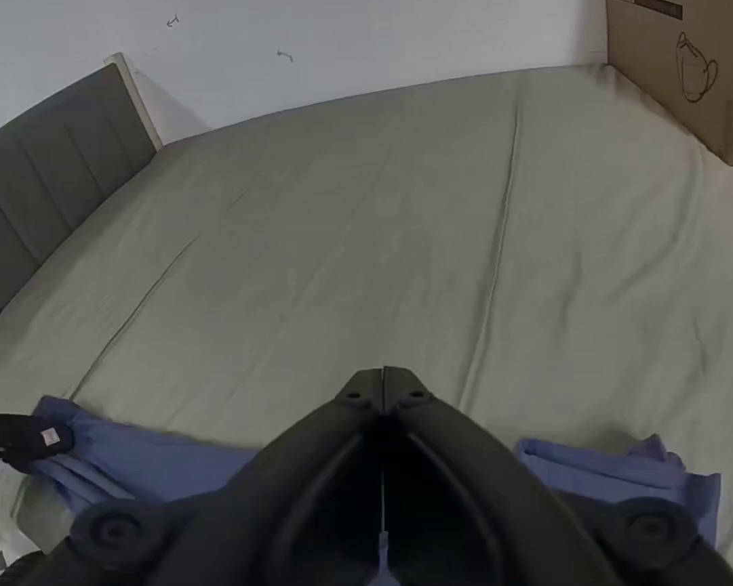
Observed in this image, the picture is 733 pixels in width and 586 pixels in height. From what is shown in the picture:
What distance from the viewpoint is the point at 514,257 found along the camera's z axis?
1.369 feet

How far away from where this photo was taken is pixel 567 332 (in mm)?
335

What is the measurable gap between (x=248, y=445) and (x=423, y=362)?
18.3 cm

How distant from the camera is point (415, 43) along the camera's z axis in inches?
34.32

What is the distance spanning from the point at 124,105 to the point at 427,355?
4.158 feet

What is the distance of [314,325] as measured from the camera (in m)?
0.427

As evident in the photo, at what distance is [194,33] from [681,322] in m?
1.321

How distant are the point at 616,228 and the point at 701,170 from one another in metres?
0.227

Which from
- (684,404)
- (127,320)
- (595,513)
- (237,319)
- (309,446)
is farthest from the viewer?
(127,320)

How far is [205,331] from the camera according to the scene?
1.516 feet

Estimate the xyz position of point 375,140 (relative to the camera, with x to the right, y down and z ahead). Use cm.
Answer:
(1.8, -30.3, 72.4)

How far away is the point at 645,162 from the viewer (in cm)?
46.3

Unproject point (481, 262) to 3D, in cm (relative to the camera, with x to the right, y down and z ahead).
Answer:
(13.1, -3.2, 42.6)

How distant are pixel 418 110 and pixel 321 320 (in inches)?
23.41

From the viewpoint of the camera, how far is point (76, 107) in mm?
832

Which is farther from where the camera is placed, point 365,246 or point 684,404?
point 365,246

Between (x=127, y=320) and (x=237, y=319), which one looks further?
(x=127, y=320)

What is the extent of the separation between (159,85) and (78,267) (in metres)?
0.747

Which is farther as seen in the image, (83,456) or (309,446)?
(83,456)

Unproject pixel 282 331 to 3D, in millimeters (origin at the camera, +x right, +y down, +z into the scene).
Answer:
(-94, 45, 431)

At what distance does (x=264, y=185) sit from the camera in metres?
0.709

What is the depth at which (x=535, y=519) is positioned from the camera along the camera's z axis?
0.054 meters

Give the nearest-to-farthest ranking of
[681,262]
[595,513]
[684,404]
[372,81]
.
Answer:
[595,513], [684,404], [681,262], [372,81]
